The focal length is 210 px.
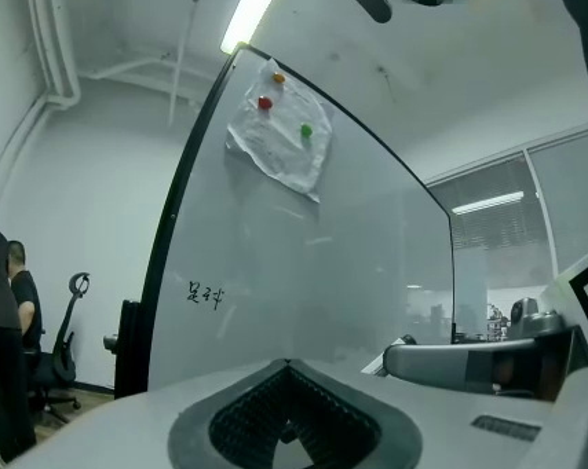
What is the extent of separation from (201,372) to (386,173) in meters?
0.675

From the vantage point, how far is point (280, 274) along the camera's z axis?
1.070ft

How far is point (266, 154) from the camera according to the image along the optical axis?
0.357 m

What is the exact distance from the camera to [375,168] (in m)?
0.577

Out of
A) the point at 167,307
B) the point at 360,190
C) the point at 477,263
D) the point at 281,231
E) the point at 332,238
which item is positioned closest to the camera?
the point at 167,307

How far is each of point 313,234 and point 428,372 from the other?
0.299 metres

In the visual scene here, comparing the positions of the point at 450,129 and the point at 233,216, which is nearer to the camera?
the point at 233,216

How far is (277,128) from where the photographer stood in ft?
1.267

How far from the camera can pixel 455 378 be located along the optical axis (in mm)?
89

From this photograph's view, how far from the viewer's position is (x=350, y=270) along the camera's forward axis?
427mm

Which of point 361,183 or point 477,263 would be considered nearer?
point 361,183

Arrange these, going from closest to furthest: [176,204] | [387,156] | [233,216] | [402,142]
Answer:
[176,204]
[233,216]
[387,156]
[402,142]

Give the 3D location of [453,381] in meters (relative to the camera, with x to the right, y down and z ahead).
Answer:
(0.099, 0.087, 0.090)

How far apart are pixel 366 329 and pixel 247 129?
477mm

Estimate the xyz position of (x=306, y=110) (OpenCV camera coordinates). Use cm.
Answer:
(2.9, -28.7, 45.0)

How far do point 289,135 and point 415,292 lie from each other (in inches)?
23.16

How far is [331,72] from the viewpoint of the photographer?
216.2 centimetres

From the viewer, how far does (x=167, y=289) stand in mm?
227

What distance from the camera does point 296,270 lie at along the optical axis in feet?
1.137

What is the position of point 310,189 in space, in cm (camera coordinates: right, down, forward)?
(3.2, -8.8, 39.9)

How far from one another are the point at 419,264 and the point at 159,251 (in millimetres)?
736

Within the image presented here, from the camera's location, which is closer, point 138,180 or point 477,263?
point 477,263

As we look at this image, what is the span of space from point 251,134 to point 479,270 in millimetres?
1850
